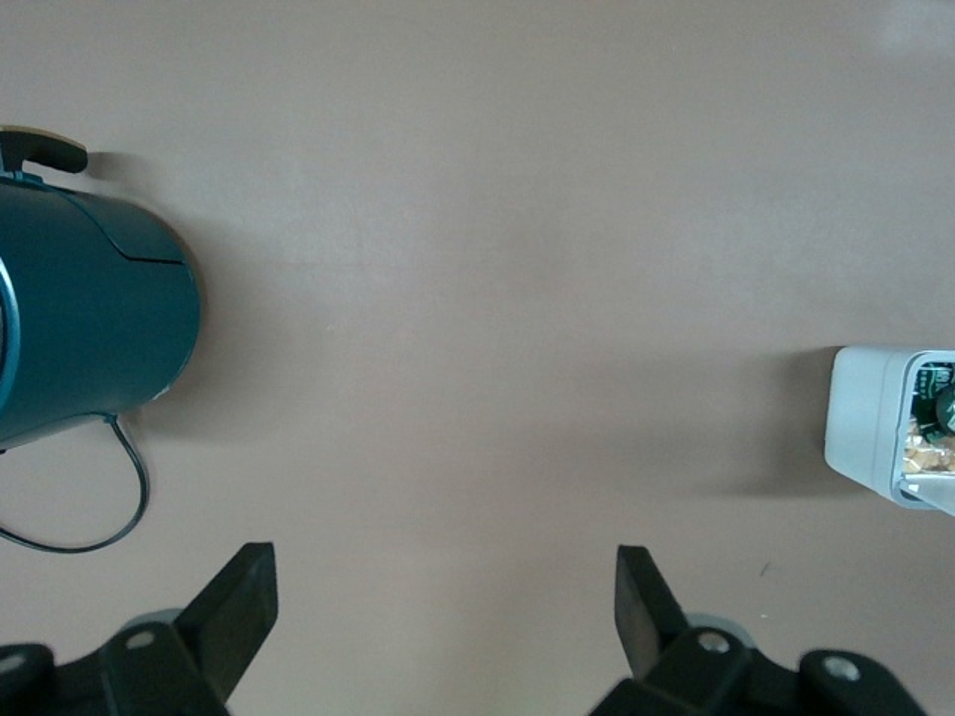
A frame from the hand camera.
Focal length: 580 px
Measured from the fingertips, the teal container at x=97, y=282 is 43 cm away.
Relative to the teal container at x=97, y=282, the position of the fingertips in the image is lower.
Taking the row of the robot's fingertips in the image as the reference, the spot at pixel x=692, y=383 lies above it.
